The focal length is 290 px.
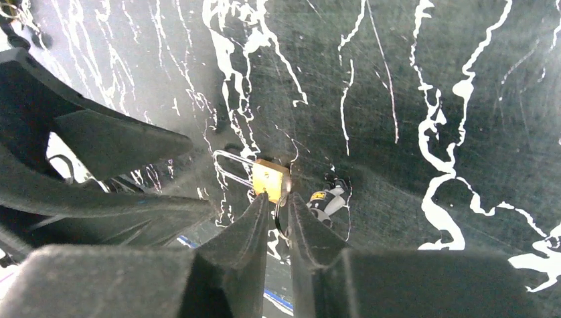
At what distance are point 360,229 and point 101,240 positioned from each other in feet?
0.51

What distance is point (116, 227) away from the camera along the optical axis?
157mm

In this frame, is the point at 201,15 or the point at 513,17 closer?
the point at 513,17

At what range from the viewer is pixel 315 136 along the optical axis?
7.06 inches

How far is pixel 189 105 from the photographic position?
0.794 ft

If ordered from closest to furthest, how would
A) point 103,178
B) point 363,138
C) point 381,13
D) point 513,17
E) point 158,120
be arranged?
point 513,17 < point 381,13 < point 363,138 < point 103,178 < point 158,120

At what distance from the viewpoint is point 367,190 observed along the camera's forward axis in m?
0.17

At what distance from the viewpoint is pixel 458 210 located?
5.79 inches

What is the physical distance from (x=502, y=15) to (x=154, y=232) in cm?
19.5

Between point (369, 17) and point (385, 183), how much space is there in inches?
3.44

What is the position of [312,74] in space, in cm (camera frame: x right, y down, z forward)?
(1.8, -4.7, 16.1)

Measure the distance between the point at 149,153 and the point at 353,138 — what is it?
0.15m

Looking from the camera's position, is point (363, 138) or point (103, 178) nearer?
point (363, 138)

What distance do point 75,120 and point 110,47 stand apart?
12.1 centimetres

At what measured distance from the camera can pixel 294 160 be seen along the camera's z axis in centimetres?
19.9

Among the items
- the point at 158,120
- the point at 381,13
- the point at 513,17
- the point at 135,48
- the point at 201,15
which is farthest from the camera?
the point at 158,120

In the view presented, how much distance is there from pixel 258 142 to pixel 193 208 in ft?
0.22

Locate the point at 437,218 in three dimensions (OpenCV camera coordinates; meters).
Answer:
(0.085, 0.032, 0.156)

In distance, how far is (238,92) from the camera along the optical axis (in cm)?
20.1

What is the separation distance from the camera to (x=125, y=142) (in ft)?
0.69

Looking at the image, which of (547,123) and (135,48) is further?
(135,48)

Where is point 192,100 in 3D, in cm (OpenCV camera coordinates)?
(-7.1, -4.8, 23.6)

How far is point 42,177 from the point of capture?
12.8cm
